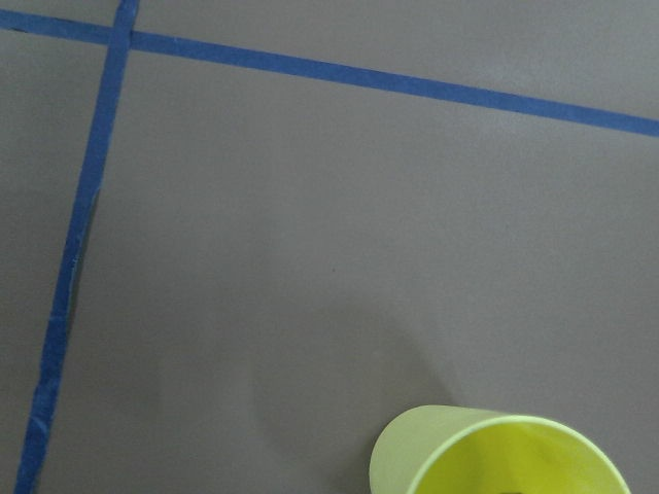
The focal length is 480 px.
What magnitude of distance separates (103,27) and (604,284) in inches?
10.90

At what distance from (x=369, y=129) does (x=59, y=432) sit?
0.637 ft

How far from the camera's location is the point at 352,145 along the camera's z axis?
235 millimetres

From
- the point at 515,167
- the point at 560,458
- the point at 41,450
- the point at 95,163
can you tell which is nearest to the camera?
the point at 560,458

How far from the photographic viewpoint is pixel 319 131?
0.234 metres

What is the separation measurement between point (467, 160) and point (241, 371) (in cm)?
15.0

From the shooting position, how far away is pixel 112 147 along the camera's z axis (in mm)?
221

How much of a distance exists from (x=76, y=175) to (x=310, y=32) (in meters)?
0.133

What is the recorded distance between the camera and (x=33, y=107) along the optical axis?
22.1 cm

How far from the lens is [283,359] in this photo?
0.706ft

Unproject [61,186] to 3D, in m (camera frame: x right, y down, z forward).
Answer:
(-0.122, -0.029, 0.216)

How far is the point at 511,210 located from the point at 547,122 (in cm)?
5.3

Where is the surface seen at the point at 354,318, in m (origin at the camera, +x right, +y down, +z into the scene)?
(0.011, 0.032, 0.222)

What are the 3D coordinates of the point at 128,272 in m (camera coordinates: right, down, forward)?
(-0.090, 0.010, 0.213)

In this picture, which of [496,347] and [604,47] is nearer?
[496,347]

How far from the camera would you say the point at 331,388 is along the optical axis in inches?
8.50

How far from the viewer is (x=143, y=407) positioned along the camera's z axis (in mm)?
205

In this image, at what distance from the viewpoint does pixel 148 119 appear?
22.5 centimetres

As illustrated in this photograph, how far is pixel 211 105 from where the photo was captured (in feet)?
0.754

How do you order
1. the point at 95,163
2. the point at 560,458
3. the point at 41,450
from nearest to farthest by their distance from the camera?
1. the point at 560,458
2. the point at 41,450
3. the point at 95,163

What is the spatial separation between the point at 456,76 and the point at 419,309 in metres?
0.122

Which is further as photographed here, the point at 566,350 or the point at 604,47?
the point at 604,47

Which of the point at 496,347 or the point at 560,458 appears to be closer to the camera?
the point at 560,458
